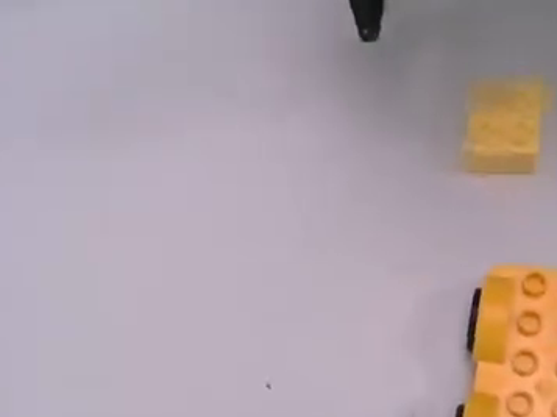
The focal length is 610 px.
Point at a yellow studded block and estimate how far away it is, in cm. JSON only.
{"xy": [507, 108], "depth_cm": 27.2}
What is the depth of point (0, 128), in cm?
36.8
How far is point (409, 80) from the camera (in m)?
0.308
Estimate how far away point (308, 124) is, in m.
0.314
